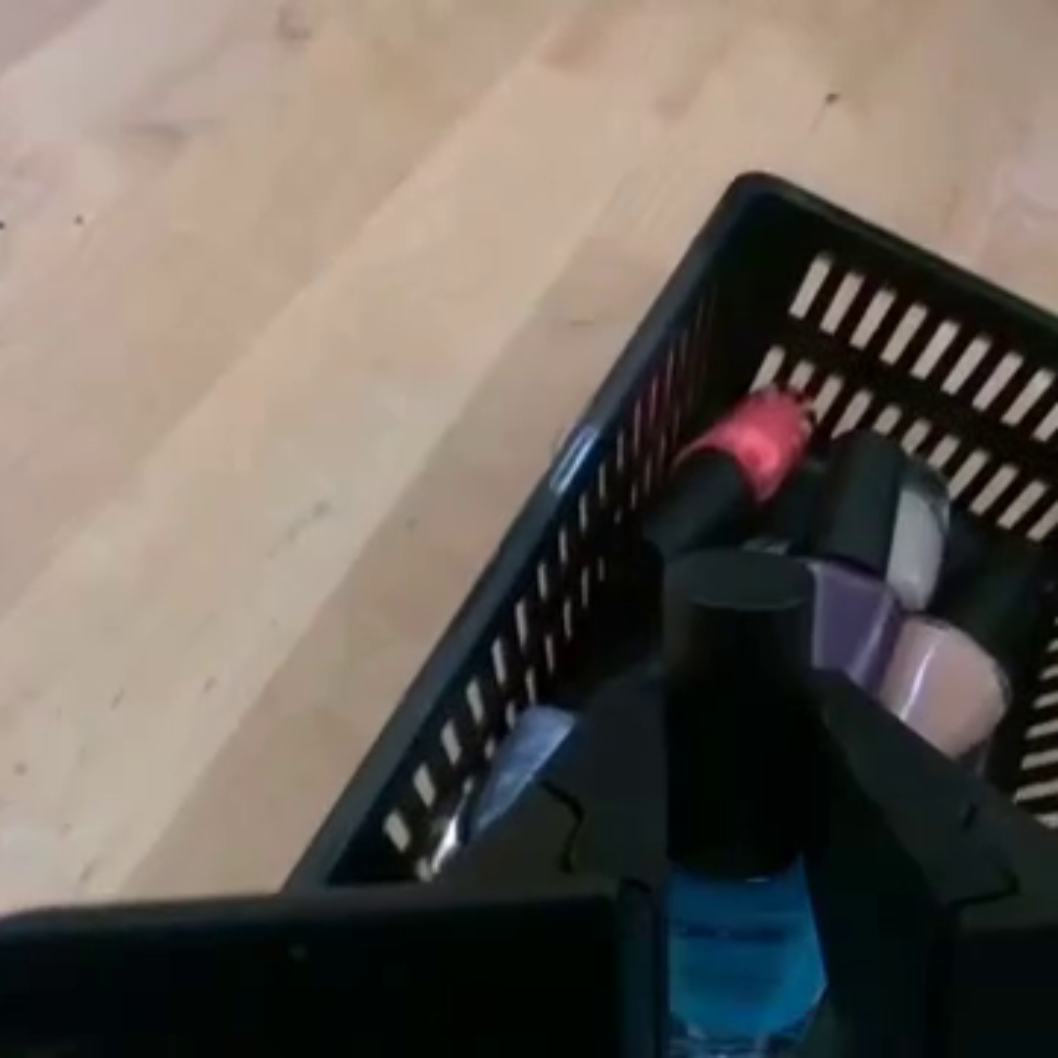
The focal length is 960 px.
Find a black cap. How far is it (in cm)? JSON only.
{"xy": [736, 592], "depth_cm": 9.1}
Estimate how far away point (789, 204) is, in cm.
17.5
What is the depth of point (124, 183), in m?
0.219
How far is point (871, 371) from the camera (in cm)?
19.3
